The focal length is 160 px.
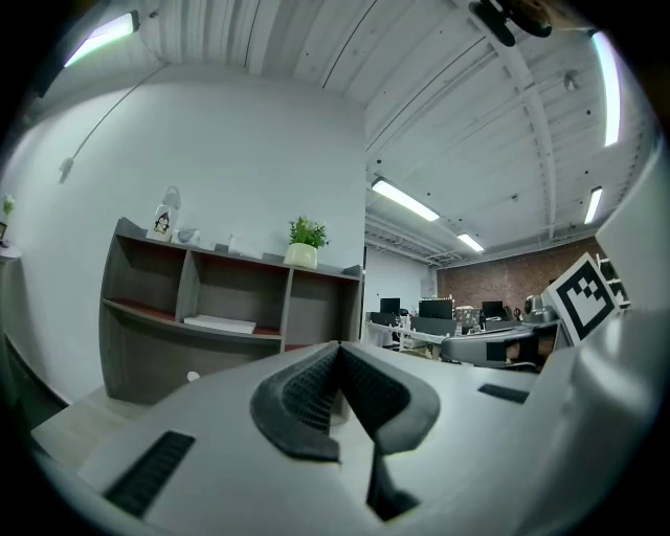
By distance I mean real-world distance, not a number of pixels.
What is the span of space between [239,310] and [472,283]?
17.688 ft

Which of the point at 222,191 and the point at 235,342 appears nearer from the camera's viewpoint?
the point at 235,342

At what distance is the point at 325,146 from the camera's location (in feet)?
2.52

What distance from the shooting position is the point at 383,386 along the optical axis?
0.06m

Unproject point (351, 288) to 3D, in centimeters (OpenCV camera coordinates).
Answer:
(6.4, 8.5, 60.0)

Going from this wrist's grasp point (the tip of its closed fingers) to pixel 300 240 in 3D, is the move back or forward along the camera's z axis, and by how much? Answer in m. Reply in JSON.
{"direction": "forward", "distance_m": 0.388}

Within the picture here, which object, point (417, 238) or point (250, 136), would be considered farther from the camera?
point (417, 238)

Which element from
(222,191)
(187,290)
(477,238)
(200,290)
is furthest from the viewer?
(477,238)

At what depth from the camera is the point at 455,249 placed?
3.81 meters

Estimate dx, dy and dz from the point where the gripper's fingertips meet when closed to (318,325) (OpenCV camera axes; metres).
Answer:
(-0.069, 0.175, 0.480)

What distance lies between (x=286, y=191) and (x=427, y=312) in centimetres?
258.6

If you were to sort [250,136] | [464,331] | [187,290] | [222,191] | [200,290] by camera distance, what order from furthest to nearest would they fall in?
[464,331] → [250,136] → [222,191] → [200,290] → [187,290]

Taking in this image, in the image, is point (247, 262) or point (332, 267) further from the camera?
point (332, 267)

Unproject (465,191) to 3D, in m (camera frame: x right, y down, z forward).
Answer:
(1.983, -1.144, 1.862)

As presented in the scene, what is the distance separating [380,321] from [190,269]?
325.8cm

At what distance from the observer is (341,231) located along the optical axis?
71.0 centimetres

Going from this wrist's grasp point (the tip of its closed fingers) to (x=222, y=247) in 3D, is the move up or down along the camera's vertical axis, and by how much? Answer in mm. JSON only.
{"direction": "up", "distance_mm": 118}

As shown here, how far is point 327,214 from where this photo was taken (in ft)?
2.28

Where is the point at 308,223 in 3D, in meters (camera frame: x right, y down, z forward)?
(-0.083, -0.135, 0.484)

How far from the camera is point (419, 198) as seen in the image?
2.25 metres

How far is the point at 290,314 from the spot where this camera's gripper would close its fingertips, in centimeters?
48.8

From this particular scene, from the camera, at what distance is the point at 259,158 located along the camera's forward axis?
1.949ft

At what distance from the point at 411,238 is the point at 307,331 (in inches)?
136.02

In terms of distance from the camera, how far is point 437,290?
4.67 metres

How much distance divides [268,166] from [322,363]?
78.0cm

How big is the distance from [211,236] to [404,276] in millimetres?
4422

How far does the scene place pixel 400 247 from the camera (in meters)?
3.97
